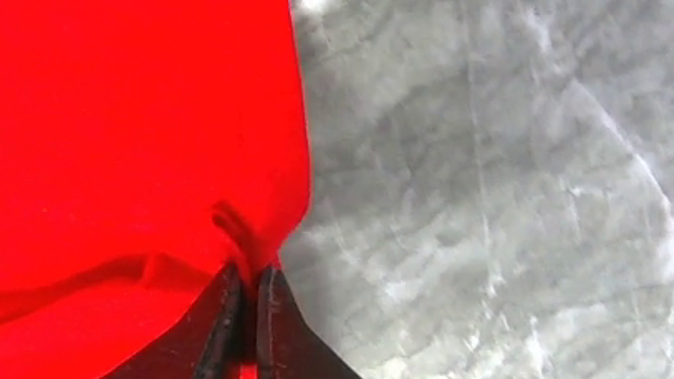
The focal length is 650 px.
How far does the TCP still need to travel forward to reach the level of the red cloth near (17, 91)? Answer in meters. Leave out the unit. 0.033
